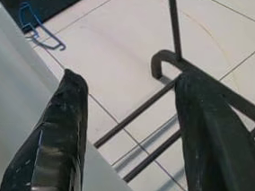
Has point x=71, y=21 got more than 200 cm of space between it and the camera?
Answer: no
Has point x=78, y=32 got more than 200 cm of space between it and the camera?
Answer: no
Has point x=156, y=103 got more than 200 cm of space between it and the camera?
Answer: no
Has point x=218, y=40 got more than 200 cm of space between it and the camera?
Answer: no
Has point x=233, y=113 got more than 4 cm of space between it and the camera?
Answer: yes
Has point x=197, y=96 got more than 15 cm of space between it and the camera?
Answer: no
Quick one: depth of point x=203, y=148 (centimeters)? Just the number.
Answer: 7.9
